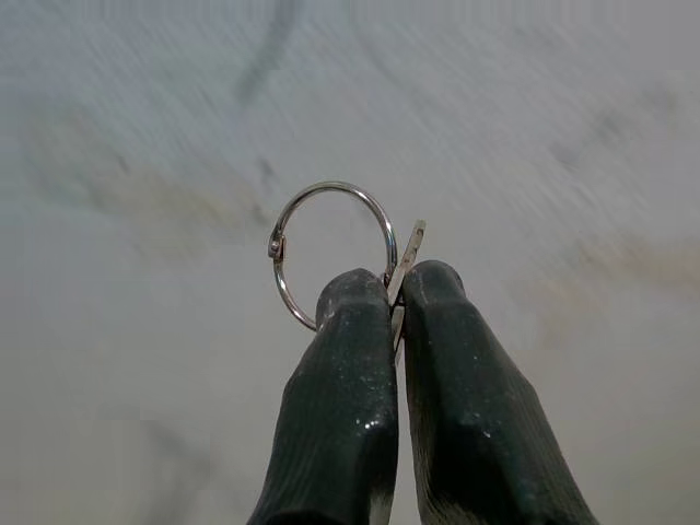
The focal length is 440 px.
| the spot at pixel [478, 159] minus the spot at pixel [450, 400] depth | 15 cm. |
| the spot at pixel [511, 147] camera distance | 20 cm. |
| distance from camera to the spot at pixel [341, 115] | 19 cm. |
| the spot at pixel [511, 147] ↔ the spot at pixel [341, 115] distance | 8 cm. |
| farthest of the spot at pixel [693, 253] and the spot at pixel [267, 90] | The spot at pixel [693, 253]. |
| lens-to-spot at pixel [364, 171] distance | 21 cm. |
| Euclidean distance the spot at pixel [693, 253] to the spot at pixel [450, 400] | 22 cm. |
